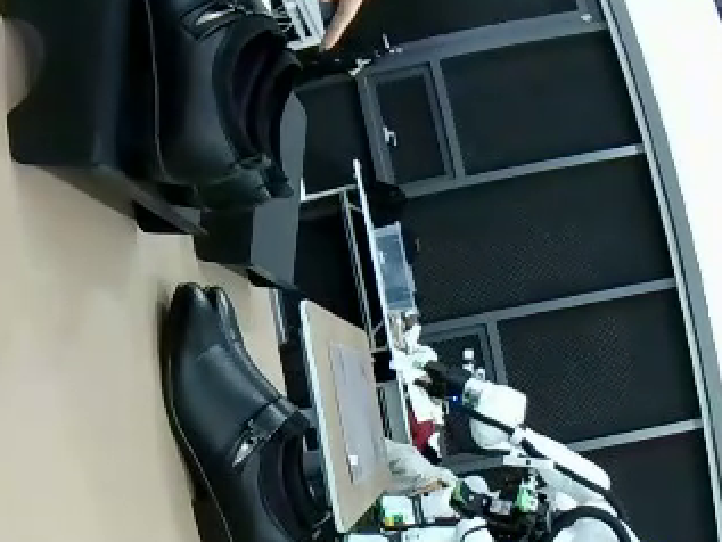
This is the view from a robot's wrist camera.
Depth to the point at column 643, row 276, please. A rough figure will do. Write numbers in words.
sixteen feet
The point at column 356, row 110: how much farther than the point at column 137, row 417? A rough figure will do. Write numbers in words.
fifteen feet
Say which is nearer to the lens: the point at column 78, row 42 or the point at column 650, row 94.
the point at column 78, row 42
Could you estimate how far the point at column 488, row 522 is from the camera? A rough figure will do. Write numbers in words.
four feet
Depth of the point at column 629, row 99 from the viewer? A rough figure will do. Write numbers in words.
sixteen feet
